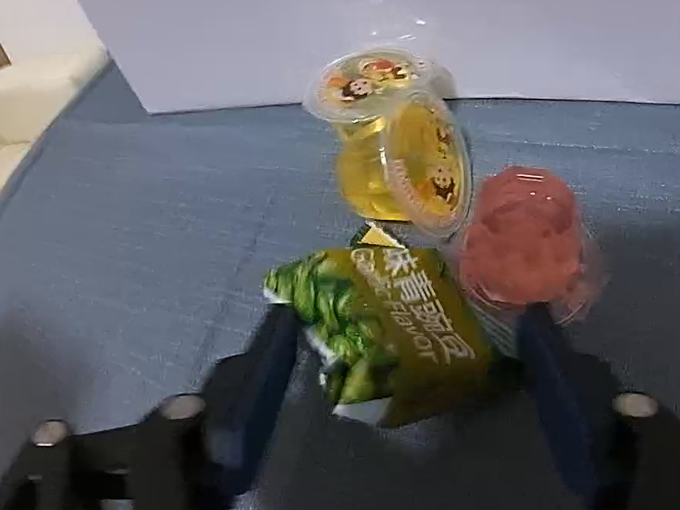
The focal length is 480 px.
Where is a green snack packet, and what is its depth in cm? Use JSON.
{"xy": [406, 352], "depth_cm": 9.8}
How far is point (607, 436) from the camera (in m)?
0.068
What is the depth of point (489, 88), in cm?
18.6
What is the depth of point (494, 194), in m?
0.124
